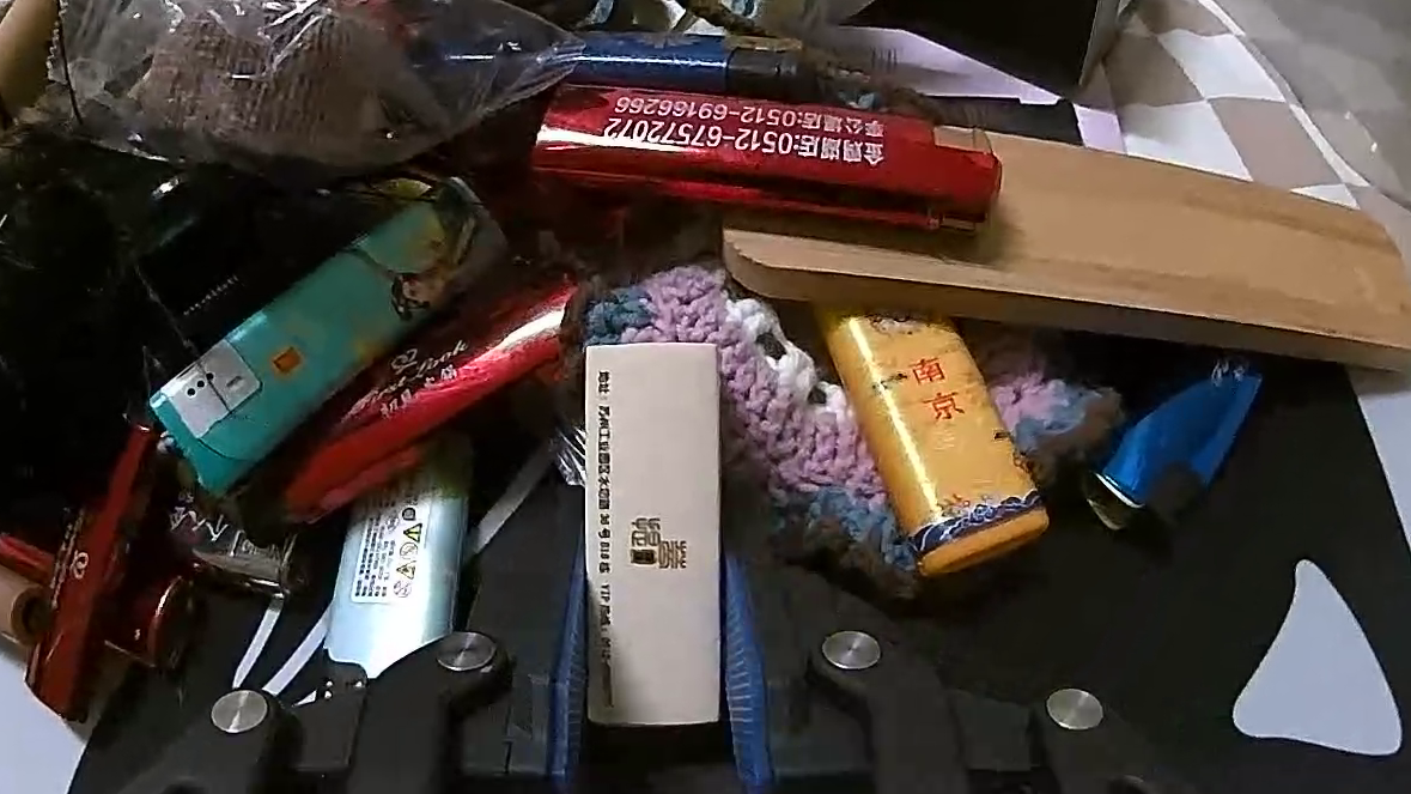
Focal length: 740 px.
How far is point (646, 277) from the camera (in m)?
0.125
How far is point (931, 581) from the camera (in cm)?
10.6
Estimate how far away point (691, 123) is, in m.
0.119
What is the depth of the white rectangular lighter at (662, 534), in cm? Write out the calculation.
Real size ≈ 1.9 cm
Opposite edges: (585, 534), (719, 534)
Apparent size = 719 − 585 = 134 px
Distance from the camera = focal length × real size ÷ apparent size = 740 × 1.9 ÷ 134 = 10.5 cm
